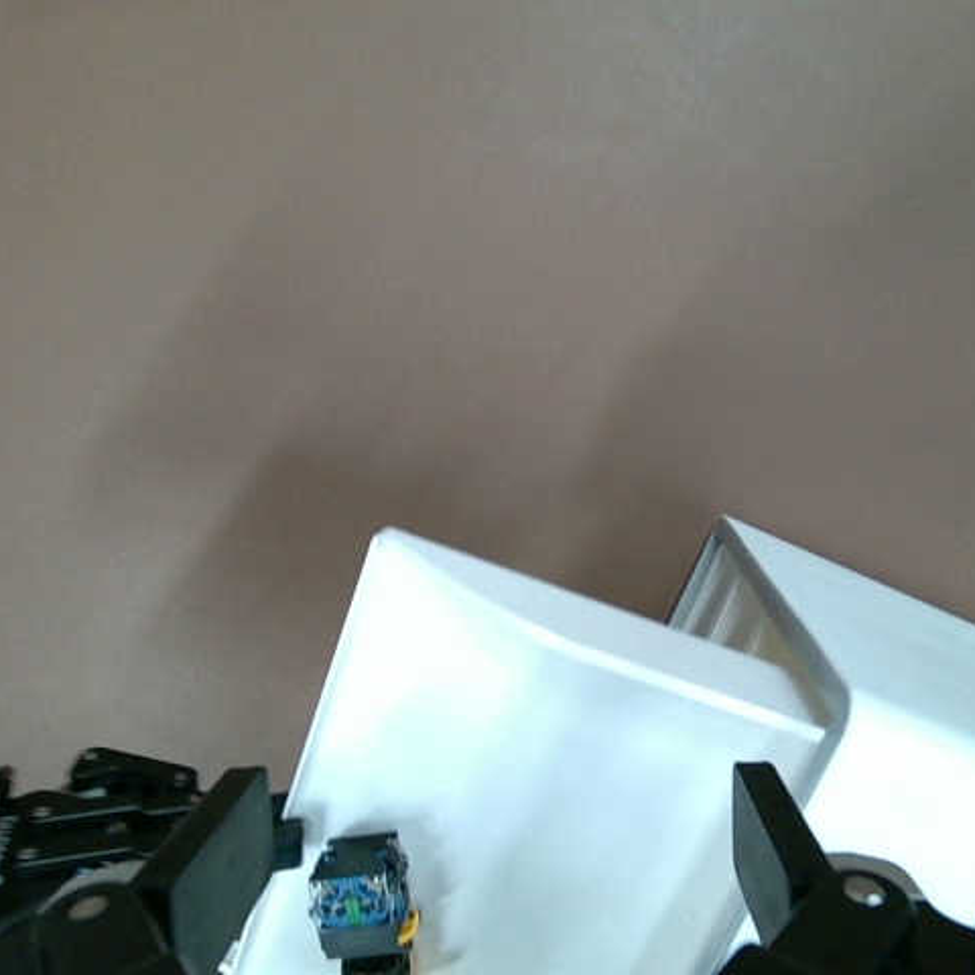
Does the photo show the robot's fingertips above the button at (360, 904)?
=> Yes
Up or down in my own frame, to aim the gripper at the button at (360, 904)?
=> Down
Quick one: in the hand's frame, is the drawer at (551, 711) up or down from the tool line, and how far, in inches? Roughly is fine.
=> Down 2 in
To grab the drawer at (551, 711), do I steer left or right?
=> Right
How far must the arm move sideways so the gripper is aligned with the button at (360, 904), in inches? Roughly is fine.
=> Left 3 in
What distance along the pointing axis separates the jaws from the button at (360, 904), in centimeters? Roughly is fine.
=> 14 cm
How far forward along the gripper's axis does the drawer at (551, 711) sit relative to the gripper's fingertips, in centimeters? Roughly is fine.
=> 15 cm
